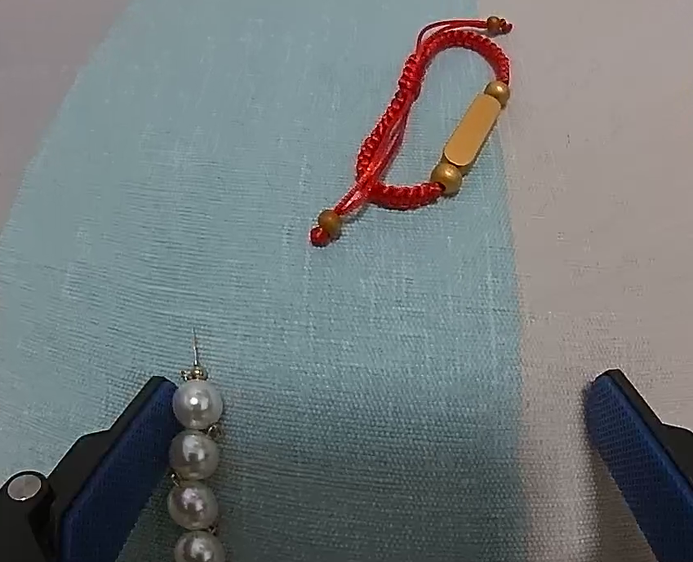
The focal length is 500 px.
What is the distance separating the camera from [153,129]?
5.69 inches

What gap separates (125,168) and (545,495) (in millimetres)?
143

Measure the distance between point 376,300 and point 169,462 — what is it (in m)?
0.061

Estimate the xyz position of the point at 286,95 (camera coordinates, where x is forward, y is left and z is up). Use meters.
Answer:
(0.149, 0.020, 0.058)

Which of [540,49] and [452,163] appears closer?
[452,163]

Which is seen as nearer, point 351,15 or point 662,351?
point 662,351

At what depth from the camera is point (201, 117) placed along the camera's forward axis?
0.146 metres

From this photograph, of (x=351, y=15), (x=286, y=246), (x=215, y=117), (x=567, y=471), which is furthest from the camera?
(x=351, y=15)

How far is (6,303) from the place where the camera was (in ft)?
0.394

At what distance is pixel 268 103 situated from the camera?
14.8 centimetres

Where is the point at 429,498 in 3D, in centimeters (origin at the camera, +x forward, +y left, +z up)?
(10.1, -1.7, -4.8)

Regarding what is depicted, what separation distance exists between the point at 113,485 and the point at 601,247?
0.424 ft

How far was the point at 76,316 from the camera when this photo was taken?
11.8 centimetres

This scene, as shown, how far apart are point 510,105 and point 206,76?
101 millimetres

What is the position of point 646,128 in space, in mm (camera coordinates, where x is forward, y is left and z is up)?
(145, -103, 52)

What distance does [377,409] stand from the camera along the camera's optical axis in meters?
0.109

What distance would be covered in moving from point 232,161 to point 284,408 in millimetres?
70

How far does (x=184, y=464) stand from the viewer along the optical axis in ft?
0.329

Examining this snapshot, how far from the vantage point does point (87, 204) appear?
0.436 ft

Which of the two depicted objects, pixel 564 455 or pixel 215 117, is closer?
pixel 564 455

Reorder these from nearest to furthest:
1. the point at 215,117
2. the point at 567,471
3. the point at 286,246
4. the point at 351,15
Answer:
1. the point at 567,471
2. the point at 286,246
3. the point at 215,117
4. the point at 351,15

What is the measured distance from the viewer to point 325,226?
121 millimetres

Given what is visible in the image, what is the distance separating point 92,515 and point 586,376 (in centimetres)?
10.9
